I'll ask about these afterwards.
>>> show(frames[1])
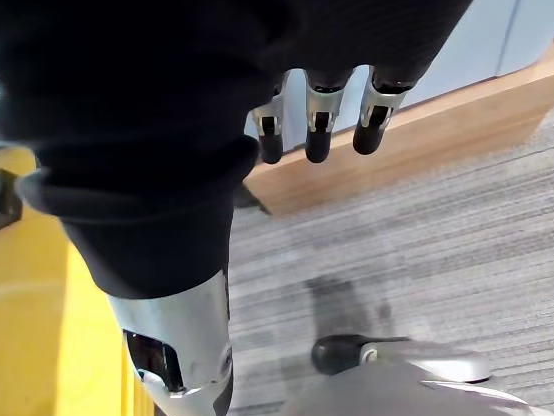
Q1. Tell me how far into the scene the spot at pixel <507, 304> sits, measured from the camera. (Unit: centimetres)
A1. 48.8 cm, roughly.

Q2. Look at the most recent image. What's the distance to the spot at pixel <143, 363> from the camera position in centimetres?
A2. I'd estimate 6.5 cm.

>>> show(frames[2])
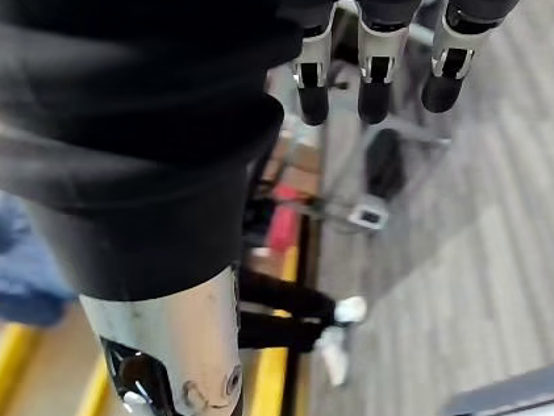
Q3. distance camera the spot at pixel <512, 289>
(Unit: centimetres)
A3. I'd say 87.7 cm.

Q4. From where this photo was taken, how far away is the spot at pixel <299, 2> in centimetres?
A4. About 6.6 cm.

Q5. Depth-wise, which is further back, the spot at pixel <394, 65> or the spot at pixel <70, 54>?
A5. The more distant is the spot at pixel <394, 65>.

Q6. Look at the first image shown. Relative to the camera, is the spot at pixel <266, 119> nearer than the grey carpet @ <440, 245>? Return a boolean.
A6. true

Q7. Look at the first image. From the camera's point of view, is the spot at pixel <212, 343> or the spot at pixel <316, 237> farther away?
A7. The spot at pixel <316, 237>.

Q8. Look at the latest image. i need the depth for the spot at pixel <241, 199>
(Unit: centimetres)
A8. The camera is 8.1 cm from the spot at pixel <241, 199>.

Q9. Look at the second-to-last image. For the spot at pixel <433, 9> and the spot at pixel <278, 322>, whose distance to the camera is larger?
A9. The spot at pixel <278, 322> is the more distant one.

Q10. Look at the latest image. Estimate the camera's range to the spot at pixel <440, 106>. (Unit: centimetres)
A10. Roughly 16.7 cm.

